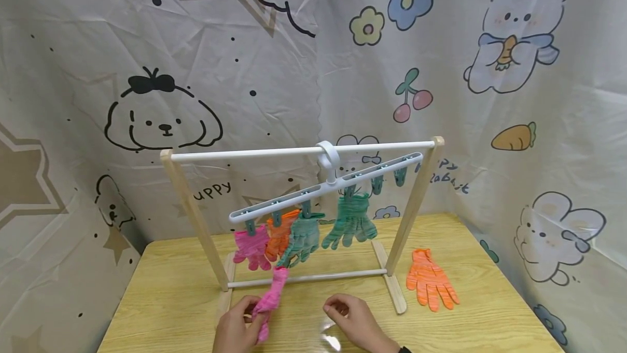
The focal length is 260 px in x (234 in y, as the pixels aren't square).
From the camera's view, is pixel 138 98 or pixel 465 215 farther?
pixel 465 215

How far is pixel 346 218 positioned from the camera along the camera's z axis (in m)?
0.56

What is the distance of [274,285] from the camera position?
488mm

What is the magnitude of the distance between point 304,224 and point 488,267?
1.879ft

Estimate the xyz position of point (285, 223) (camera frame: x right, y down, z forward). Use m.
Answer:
(-0.055, 0.101, 0.506)

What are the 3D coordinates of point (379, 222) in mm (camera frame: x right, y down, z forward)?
(217, 165, 839)

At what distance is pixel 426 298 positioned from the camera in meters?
0.65

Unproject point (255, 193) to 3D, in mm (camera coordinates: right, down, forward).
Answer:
(-159, 52, 708)

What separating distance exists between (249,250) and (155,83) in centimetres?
41.0

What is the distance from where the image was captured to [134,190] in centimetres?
67.0

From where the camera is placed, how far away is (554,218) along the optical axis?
551mm

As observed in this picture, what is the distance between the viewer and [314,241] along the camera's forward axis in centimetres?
57.1

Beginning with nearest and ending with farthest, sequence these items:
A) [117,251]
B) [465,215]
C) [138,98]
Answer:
[138,98] < [117,251] < [465,215]

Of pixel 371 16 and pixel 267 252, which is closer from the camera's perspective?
pixel 371 16

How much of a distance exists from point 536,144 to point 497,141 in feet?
0.31

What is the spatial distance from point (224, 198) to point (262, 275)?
251mm

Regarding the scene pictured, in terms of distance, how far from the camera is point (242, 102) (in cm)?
55.5

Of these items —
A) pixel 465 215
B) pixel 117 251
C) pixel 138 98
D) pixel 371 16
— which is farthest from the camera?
pixel 465 215

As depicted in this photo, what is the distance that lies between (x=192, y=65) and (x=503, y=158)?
772 mm

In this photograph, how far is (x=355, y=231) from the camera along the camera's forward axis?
1.958 ft

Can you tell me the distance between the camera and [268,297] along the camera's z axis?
47.8 centimetres

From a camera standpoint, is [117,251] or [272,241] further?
[117,251]

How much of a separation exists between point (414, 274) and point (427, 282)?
38 millimetres
